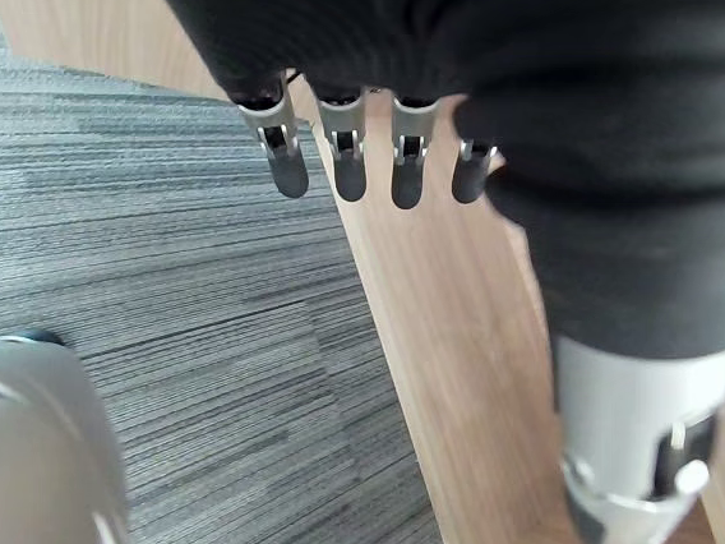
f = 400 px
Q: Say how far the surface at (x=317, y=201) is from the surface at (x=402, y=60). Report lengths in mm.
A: Roughly 584 mm.
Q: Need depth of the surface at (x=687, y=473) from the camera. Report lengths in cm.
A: Roughly 7.0 cm.
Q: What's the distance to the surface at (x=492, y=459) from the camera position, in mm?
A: Roughly 612 mm.
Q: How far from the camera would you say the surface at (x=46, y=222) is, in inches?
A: Roughly 18.7 in.
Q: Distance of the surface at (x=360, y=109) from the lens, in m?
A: Roughly 0.150 m.
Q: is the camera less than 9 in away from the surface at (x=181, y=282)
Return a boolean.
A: False
